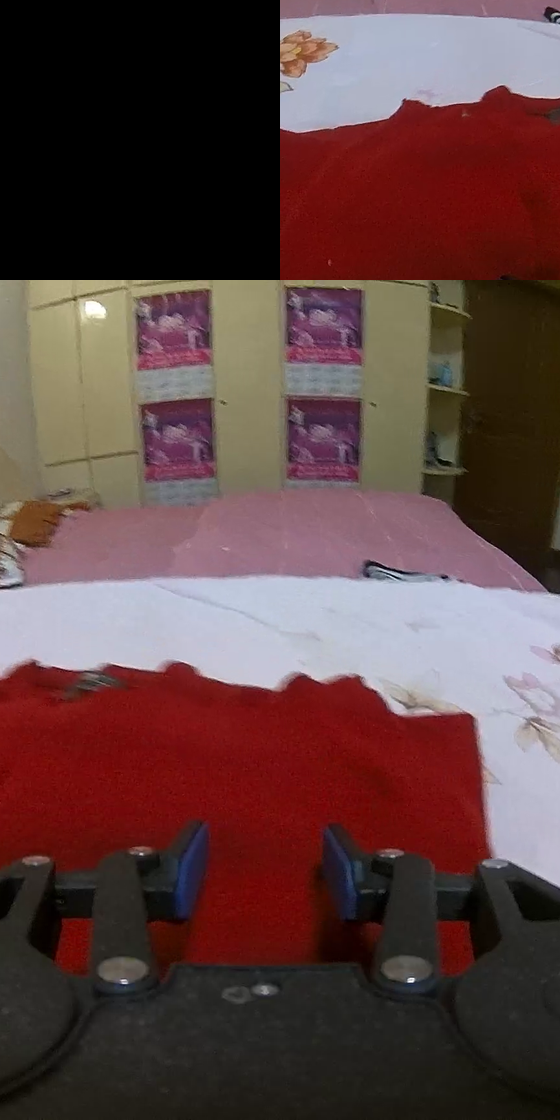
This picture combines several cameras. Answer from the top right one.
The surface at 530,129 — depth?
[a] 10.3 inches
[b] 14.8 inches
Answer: a
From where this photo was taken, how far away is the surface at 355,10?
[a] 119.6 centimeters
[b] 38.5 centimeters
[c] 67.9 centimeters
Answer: a
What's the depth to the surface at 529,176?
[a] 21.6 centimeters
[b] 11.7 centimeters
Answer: a
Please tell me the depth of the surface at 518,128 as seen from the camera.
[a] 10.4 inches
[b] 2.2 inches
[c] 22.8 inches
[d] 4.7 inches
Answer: a
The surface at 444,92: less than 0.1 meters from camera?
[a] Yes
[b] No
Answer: b
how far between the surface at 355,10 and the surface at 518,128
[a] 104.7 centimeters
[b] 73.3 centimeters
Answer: a
